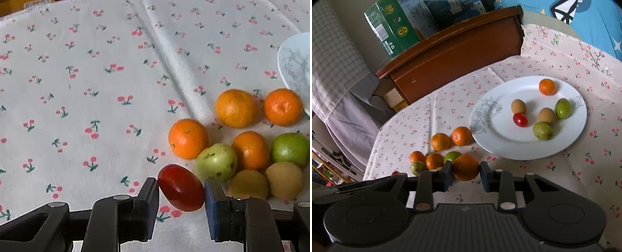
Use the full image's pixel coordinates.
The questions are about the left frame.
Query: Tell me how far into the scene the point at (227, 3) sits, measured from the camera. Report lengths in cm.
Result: 38.8
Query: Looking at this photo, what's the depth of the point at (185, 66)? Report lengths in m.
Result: 0.293
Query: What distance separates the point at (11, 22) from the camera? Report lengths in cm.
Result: 33.8
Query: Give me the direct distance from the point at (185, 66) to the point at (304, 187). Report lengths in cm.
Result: 16.2
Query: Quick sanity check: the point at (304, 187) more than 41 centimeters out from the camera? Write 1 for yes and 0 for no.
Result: 0
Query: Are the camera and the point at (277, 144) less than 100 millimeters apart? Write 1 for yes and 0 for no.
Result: 0
